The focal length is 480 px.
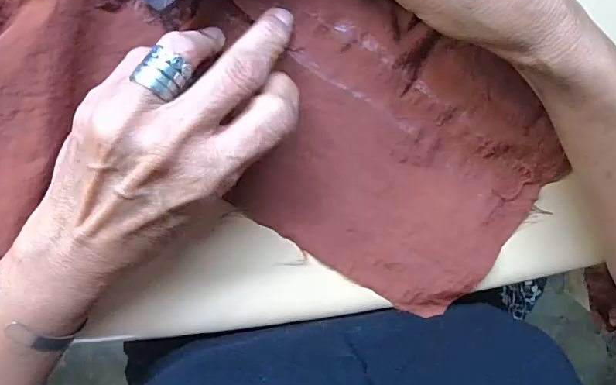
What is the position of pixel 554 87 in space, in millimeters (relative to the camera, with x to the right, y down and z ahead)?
(98, -42, 166)

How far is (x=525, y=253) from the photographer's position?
0.24m

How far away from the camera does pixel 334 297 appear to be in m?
0.23

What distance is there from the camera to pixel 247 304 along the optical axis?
0.770ft

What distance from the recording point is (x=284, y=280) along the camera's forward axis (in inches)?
9.09

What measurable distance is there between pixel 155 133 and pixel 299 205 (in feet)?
0.28

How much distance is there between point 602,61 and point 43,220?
0.759ft

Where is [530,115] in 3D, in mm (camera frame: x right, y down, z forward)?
(108, -38, 211)

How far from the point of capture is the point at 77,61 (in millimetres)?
185

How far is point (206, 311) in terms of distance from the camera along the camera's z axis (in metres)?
0.24

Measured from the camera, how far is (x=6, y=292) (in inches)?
6.52

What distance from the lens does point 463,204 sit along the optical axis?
0.23 meters

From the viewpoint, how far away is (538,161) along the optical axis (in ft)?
0.72

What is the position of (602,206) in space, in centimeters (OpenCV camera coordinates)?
(13.9, 0.5, 19.2)
